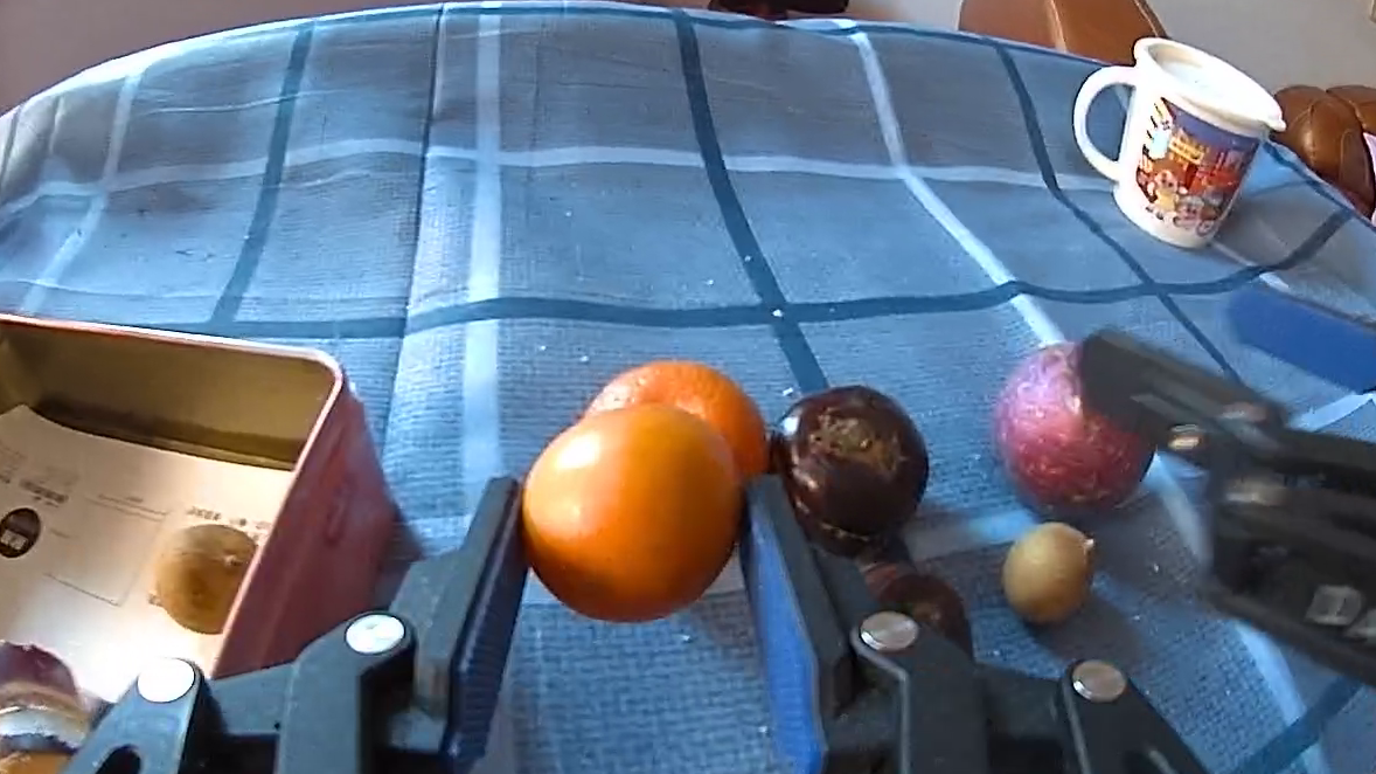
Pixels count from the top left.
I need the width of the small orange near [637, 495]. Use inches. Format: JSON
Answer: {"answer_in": 1.3}
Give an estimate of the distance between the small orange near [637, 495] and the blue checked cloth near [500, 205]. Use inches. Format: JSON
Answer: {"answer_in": 7.9}
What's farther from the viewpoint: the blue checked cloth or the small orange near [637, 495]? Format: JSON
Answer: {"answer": "blue checked cloth"}
